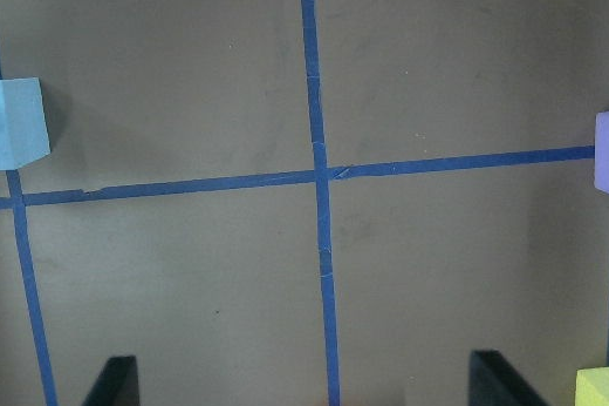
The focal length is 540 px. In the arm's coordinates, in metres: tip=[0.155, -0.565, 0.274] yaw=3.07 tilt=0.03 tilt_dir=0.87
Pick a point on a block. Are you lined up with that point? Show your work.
Block: at (602, 388)
Spot straight below the gripper: (281, 195)
Offset right in the picture ≈ 0.252 m
Offset up in the picture ≈ -0.159 m
Picture right, in the arm's axes = (cos(yaw), sin(yaw)) = (cos(3.07), sin(3.07)) = (-0.997, 0.072)
Picture up, in the arm's axes = (-sin(yaw), cos(yaw)) = (-0.072, -0.997)
Move = offset right * picture right + offset up * picture up = 0.252 * (-0.997, 0.072) + (-0.159) * (-0.072, -0.997) = (-0.240, 0.177) m
New position = tip + move = (0.155, -0.565) + (-0.240, 0.177) = (-0.085, -0.388) m
Distance to move = sqrt((-0.240)^2 + 0.177^2) = 0.298 m
Lined up (within 0.02 m)? 0.298 >= 0.02, so no
